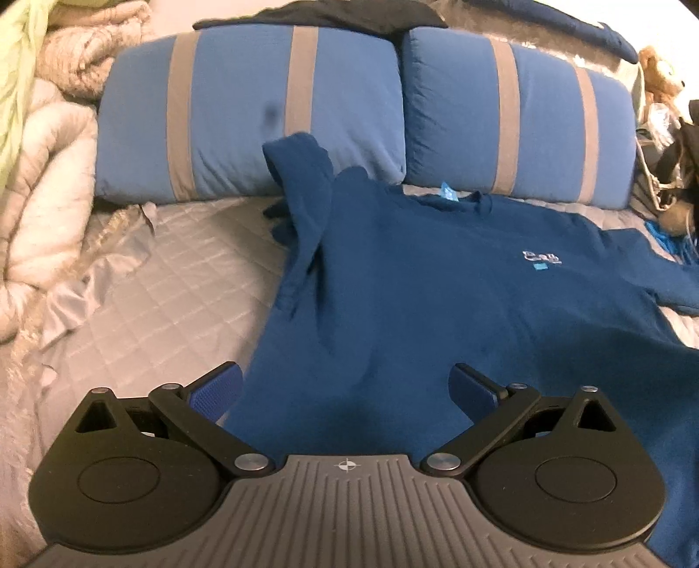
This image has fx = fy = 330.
- quick q: the spot at <603, 175> under 40 centimeters from the cam?
1: Yes 2: No
- 2
- Estimate how far from the lens the spot at <562, 195> is.
1: 235.5 centimeters 2: 495.6 centimeters 3: 53.2 centimeters 4: 111.9 centimeters
- 3
- Of the spot at <603, 186> and the spot at <221, 123>, is the latter farther from the camera?
1: No 2: Yes
- 1
- Please report the distance between the lens and the spot at <373, 16>.
1: 20.6 centimeters 2: 63.6 centimeters 3: 43.7 centimeters 4: 30.0 centimeters
- 3
- For the spot at <588, 342> and the spot at <517, 422>, whose distance to the camera is larger?
1: the spot at <588, 342> 2: the spot at <517, 422>
- 1
